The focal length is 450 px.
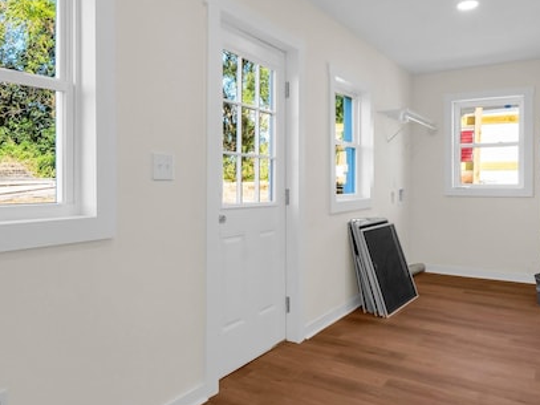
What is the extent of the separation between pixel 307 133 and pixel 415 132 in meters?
2.70

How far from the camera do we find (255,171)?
298 cm

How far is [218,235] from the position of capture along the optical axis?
246 centimetres

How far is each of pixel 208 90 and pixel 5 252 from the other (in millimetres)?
1229

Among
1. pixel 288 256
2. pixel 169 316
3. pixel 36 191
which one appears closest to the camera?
pixel 36 191

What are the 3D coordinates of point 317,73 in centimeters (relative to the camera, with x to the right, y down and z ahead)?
(37, -100, 344)

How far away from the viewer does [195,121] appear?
2.30 metres

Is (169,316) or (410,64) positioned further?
(410,64)

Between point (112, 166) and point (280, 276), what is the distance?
5.39 ft

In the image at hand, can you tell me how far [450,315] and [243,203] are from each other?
84.9 inches

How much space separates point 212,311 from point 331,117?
1.89 metres

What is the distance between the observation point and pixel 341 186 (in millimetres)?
4164

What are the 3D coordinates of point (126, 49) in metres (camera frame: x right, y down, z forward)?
(-0.61, -0.66, 1.95)

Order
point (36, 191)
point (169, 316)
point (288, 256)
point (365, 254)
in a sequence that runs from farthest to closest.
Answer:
point (365, 254) > point (288, 256) > point (169, 316) > point (36, 191)

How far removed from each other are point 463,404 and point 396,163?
3186 mm

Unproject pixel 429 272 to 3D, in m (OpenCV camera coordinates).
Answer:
(1.96, 0.86, 5.47)

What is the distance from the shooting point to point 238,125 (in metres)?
2.80

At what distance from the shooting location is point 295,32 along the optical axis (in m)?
3.13

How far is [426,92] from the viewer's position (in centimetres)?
542

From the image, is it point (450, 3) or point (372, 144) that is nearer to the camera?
point (450, 3)

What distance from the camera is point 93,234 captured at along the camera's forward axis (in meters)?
1.82

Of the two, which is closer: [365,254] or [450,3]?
[450,3]

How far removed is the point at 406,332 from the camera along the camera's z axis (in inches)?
133
